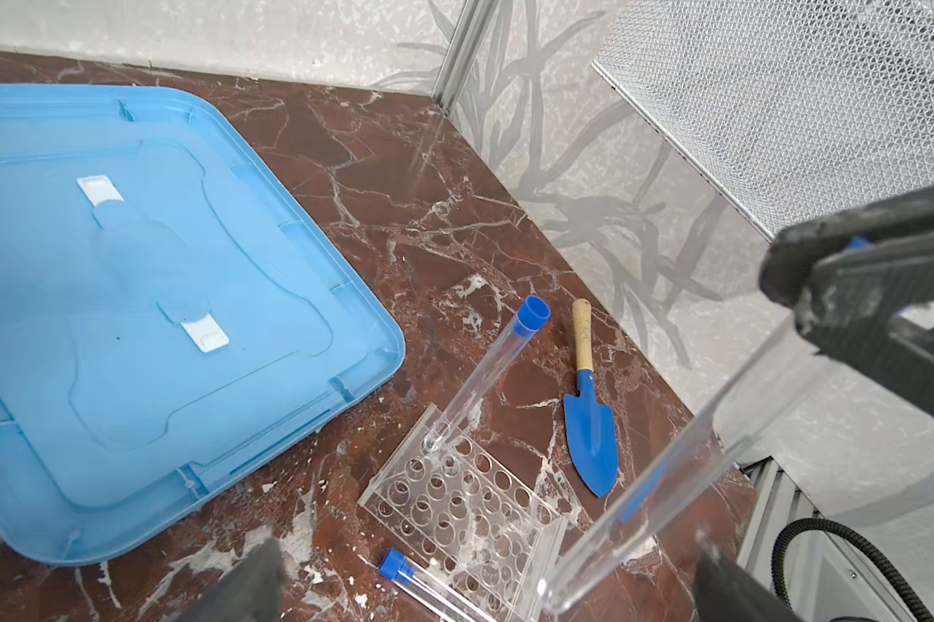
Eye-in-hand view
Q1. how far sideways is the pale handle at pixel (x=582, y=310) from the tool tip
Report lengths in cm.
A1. 11.8 to the right

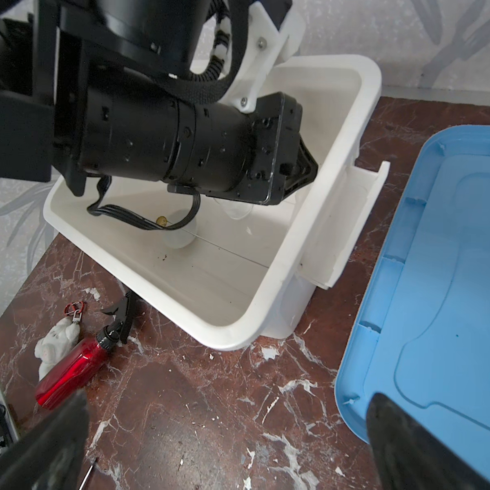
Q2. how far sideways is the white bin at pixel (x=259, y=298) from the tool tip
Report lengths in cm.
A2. 2.5 to the right

